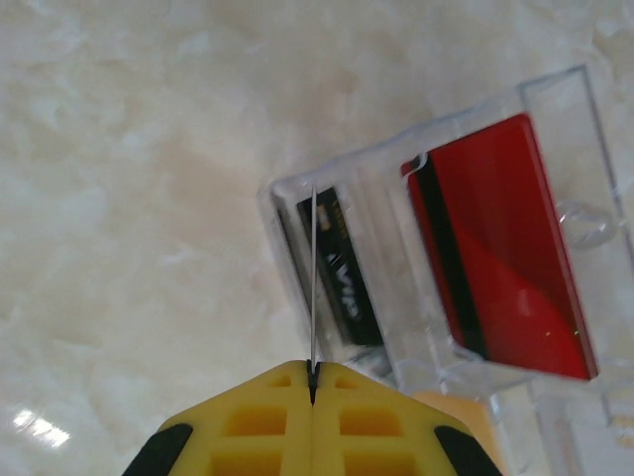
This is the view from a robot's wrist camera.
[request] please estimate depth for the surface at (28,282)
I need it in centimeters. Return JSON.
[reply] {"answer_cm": 18.2}
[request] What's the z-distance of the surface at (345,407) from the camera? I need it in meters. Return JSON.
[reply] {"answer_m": 0.070}
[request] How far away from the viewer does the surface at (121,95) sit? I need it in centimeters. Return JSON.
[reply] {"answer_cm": 18.8}
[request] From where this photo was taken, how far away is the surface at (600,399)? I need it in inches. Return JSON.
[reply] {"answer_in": 9.2}
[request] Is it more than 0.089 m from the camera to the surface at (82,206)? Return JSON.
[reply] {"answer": true}
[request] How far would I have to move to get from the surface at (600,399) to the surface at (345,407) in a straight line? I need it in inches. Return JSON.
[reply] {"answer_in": 9.6}
